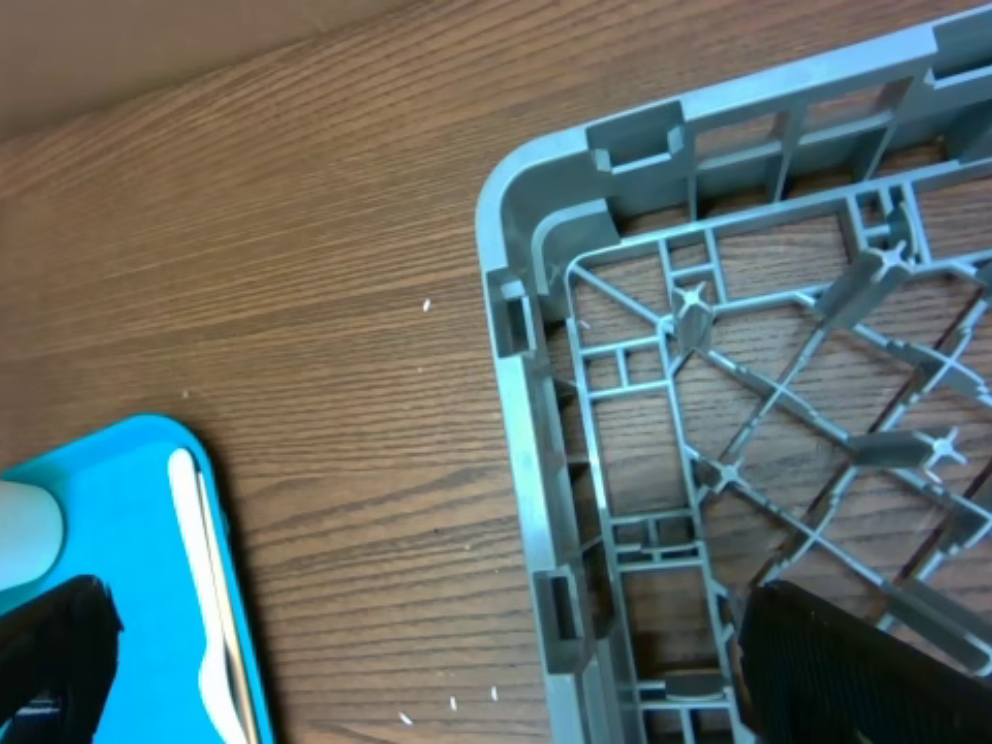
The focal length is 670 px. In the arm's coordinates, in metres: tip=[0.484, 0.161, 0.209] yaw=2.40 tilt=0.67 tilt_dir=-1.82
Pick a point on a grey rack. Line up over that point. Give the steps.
Grey rack: pixel (974, 83)
Where the gripper would land: (563, 539)
Offset right in the picture ~ 0.120 m
Offset up in the picture ~ 0.131 m
Picture right, in the arm's axes = (cos(yaw), sin(yaw)) = (cos(2.40), sin(2.40)) = (-0.737, 0.675)
Picture up, in the arm's axes = (-sin(yaw), cos(yaw)) = (-0.675, -0.737)
Move = offset right * picture right + offset up * picture up = 0.120 * (-0.737, 0.675) + 0.131 * (-0.675, -0.737) = (-0.177, -0.016) m
Goal = tip + move = (0.484, 0.161) + (-0.177, -0.016) = (0.307, 0.145) m
Length of the move = sqrt((-0.177)**2 + (-0.016)**2) = 0.178 m
Lined up before moving (within 0.02 m)? 0.178 >= 0.02, so no
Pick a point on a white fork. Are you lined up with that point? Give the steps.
White fork: pixel (215, 691)
Where the gripper would land: (563, 539)
Offset right in the picture ~ -0.186 m
Offset up in the picture ~ -0.090 m
Picture right, in the arm's axes = (cos(yaw), sin(yaw)) = (cos(2.40), sin(2.40)) = (-0.737, 0.675)
Picture up, in the arm's axes = (-sin(yaw), cos(yaw)) = (-0.675, -0.737)
Move = offset right * picture right + offset up * picture up = -0.186 * (-0.737, 0.675) + (-0.090) * (-0.675, -0.737) = (0.198, -0.059) m
Goal = tip + move = (0.484, 0.161) + (0.198, -0.059) = (0.682, 0.102) m
Length of the move = sqrt(0.198**2 + (-0.059)**2) = 0.207 m
Lined up (within 0.02 m)? 0.207 >= 0.02, so no
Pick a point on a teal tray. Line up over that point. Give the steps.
Teal tray: pixel (106, 474)
Where the gripper would land: (563, 539)
Offset right in the picture ~ -0.282 m
Offset up in the picture ~ 0.015 m
Picture right, in the arm's axes = (cos(yaw), sin(yaw)) = (cos(2.40), sin(2.40)) = (-0.737, 0.675)
Picture up, in the arm's axes = (-sin(yaw), cos(yaw)) = (-0.675, -0.737)
Move = offset right * picture right + offset up * picture up = -0.282 * (-0.737, 0.675) + 0.015 * (-0.675, -0.737) = (0.198, -0.201) m
Goal = tip + move = (0.484, 0.161) + (0.198, -0.201) = (0.682, -0.040) m
Length of the move = sqrt(0.198**2 + (-0.201)**2) = 0.282 m
Lined up before moving (within 0.02 m)? 0.282 >= 0.02, so no
